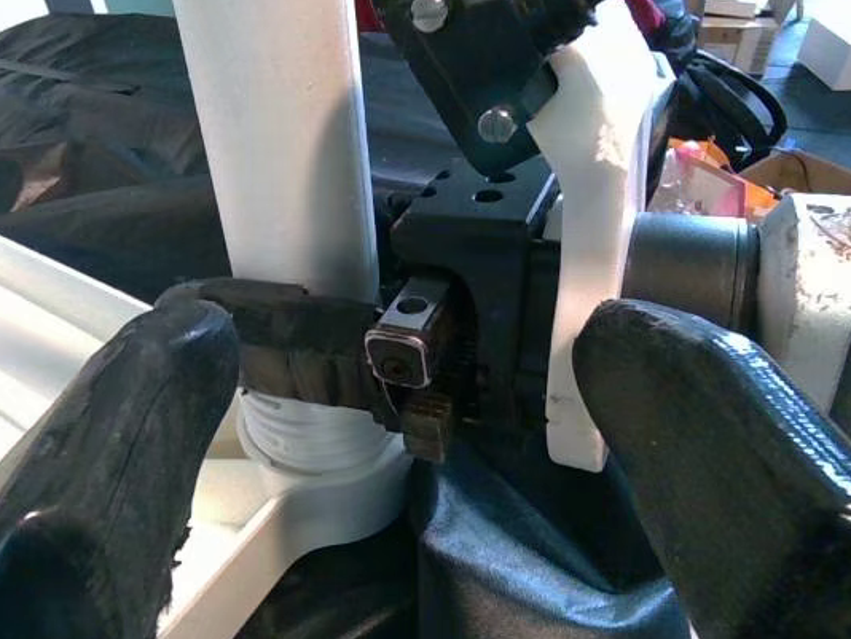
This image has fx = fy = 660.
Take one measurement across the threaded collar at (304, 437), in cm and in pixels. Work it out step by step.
Real span ~ 4.2 cm
Edge pixels: (235, 425), (384, 452)
Span in the image = sqrt((384 - 235)**2 + (452 - 425)**2) = 151 px
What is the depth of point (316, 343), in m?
0.138
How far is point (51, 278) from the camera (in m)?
0.254
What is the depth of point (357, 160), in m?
0.140
